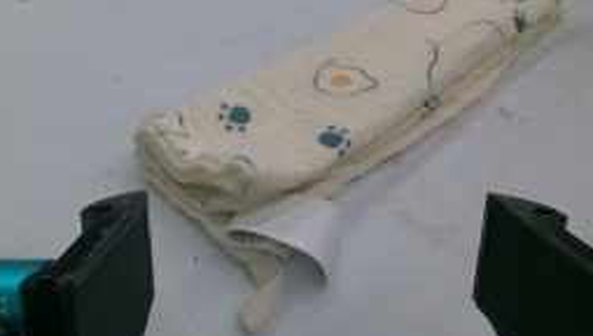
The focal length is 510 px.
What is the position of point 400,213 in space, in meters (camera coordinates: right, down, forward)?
(0.044, 0.020, 0.217)

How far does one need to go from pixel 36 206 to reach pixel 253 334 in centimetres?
10.4

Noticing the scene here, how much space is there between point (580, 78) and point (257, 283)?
0.758ft

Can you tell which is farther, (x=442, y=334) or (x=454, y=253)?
(x=454, y=253)

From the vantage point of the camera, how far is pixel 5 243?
0.185 metres

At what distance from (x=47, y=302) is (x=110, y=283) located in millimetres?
14

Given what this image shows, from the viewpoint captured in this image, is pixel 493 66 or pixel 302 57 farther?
pixel 493 66

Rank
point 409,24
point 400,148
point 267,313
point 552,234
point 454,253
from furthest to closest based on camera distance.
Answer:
point 409,24, point 400,148, point 454,253, point 267,313, point 552,234

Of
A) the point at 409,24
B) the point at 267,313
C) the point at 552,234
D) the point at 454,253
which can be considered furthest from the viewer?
the point at 409,24

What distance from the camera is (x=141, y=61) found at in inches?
10.69

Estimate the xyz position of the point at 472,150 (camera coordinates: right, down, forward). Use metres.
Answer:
(0.084, -0.008, 0.250)

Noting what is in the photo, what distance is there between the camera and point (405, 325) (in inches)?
7.11

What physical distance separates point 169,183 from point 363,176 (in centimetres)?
8.5

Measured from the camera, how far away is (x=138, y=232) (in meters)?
0.093

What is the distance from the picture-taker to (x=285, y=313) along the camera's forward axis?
179 millimetres

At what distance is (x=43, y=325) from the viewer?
6.6 centimetres

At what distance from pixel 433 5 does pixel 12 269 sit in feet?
0.922

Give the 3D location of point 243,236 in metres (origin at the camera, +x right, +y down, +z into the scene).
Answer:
(-0.020, 0.026, 0.187)

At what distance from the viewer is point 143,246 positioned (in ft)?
0.312

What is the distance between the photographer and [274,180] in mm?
180

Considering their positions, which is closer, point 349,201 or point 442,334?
point 442,334

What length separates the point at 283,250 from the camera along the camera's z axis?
18.7 centimetres

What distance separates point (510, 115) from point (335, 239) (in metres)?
0.134
